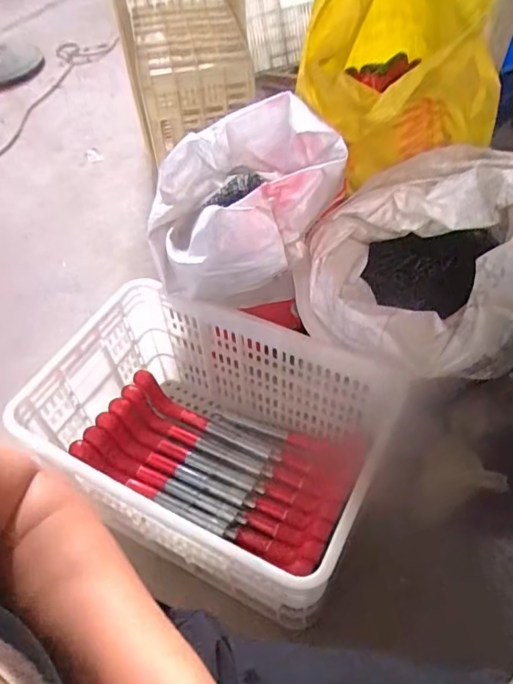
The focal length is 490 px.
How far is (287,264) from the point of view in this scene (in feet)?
2.345

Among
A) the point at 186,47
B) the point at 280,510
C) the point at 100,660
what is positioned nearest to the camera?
the point at 100,660

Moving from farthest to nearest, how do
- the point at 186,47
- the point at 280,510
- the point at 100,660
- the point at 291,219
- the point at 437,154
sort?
1. the point at 186,47
2. the point at 280,510
3. the point at 437,154
4. the point at 291,219
5. the point at 100,660

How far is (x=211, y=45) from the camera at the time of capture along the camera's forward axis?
159.6 cm

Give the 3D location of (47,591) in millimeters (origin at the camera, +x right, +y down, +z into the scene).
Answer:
(-114, 137, 259)

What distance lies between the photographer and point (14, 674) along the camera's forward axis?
0.601 feet

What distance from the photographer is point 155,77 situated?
1.564 meters

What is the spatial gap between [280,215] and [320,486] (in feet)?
1.590

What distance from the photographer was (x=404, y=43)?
3.643 feet

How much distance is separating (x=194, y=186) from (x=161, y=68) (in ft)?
2.740

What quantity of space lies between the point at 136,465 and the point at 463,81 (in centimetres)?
83.2

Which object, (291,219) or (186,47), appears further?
(186,47)

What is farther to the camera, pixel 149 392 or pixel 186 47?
pixel 186 47

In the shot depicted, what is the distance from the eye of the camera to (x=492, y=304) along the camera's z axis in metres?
0.688

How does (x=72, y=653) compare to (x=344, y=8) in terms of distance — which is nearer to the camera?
(x=72, y=653)

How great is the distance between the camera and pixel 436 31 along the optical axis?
109.0 cm

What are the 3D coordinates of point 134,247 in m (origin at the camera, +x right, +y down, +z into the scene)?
(-0.357, -0.274, 1.449)

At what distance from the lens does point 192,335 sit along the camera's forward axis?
95.8cm

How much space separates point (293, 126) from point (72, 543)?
0.715 meters

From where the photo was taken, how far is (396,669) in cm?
37.7

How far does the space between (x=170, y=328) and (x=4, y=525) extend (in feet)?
2.330

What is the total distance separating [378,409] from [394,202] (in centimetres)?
34.1

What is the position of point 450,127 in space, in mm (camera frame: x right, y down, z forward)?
(318, -350, 838)
